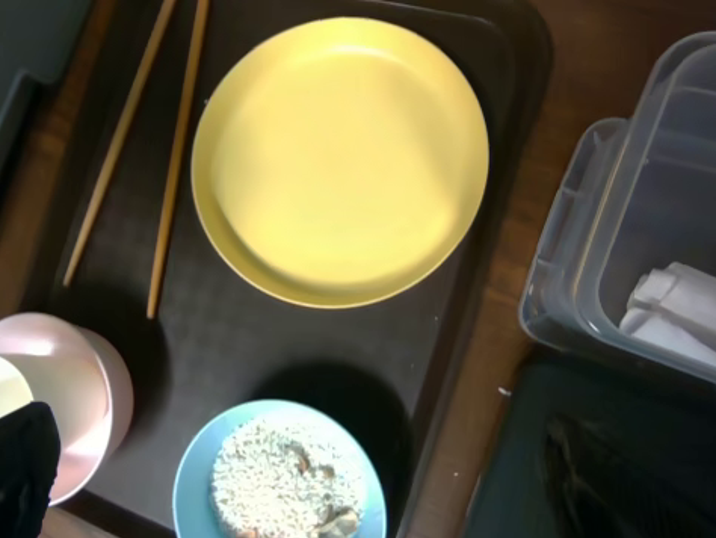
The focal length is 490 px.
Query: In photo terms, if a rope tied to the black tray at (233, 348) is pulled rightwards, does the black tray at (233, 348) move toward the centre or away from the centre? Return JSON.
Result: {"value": "toward the centre"}
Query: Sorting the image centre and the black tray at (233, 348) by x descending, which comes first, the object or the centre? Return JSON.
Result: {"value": "the centre"}
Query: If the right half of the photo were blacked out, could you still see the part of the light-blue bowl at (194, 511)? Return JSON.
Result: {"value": "yes"}
